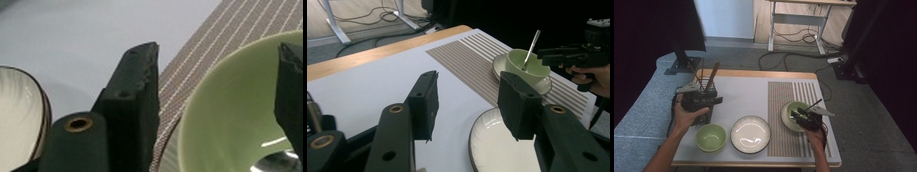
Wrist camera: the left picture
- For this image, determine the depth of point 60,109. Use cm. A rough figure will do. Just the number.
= 29
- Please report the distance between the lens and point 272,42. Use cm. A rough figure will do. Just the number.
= 16
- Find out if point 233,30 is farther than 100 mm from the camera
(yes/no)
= Yes
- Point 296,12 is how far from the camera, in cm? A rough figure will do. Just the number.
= 28
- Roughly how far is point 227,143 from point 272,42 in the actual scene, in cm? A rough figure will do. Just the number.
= 6
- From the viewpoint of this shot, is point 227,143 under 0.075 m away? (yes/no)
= No
